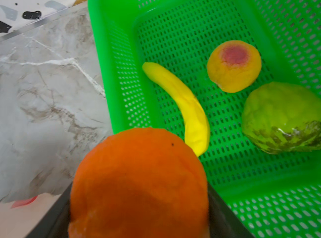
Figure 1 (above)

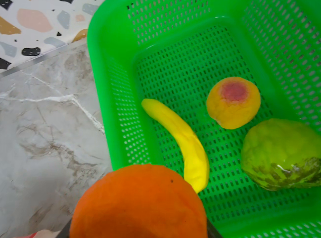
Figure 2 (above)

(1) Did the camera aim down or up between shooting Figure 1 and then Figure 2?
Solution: Up.
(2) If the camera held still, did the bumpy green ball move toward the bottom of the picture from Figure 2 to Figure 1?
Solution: No.
